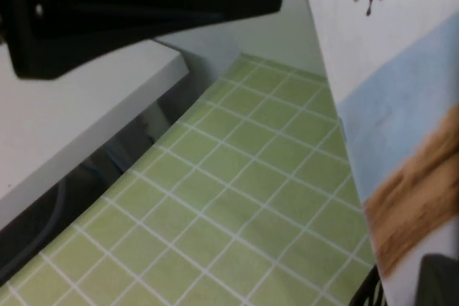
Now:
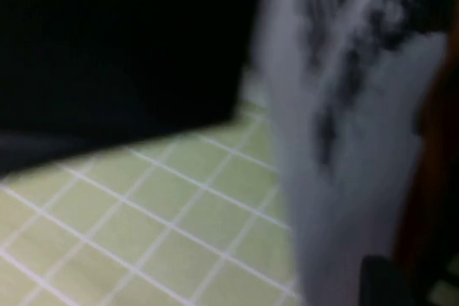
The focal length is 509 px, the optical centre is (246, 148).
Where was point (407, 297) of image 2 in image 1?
on the gripper
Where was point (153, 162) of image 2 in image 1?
[275, 132]
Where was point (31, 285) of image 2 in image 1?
[192, 215]
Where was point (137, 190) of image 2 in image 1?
[264, 152]
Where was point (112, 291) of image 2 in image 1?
[249, 219]
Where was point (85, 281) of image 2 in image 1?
[230, 213]
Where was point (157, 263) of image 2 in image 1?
[281, 201]
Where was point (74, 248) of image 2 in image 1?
[220, 191]
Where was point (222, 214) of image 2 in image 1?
[330, 168]
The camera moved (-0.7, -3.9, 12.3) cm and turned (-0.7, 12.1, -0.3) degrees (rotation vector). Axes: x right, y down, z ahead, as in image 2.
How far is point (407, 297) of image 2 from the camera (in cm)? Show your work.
Same point in image 1: it moves with the camera, so can't triangulate
Depth ≈ 9.2 cm
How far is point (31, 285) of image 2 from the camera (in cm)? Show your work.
Same point in image 1: (192, 215)
Lens distortion: small
With the camera's turn undone = (192, 215) rotated by (0.7, -12.1, 0.3) degrees = (79, 211)
Shift in y = 211 − 285 = -74 px
Pixels from centre = 211 − 148 = 63 px
Depth = (focal length × move down − pixels from centre × move ahead) ÷ shift = (509 × (-3.9) − 63 × 12.3) ÷ (-74) = (-1985.1 − 774.9) ÷ (-74) = -2760 ÷ (-74) = 37.3 cm
